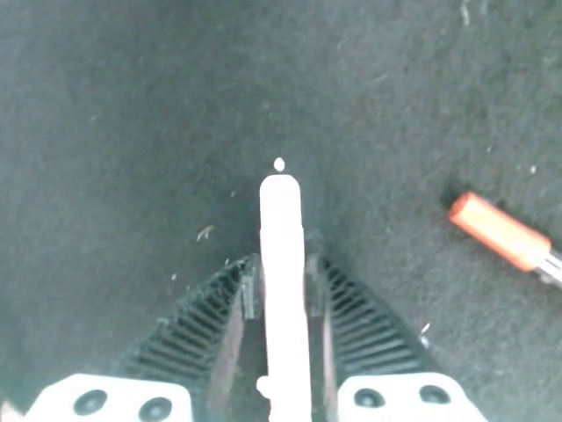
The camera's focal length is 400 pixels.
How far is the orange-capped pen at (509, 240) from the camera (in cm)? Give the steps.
Physical span ≈ 1.1 cm
Edge pixels: (501, 255), (521, 222)
Apparent span = √((521 - 501)² + (255 - 222)²) = 39 px
Depth = focal length × physical span / apparent span = 400 × 1.1 / 39 = 11.3 cm
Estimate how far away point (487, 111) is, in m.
0.116
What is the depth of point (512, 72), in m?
0.114
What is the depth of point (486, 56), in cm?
11.3
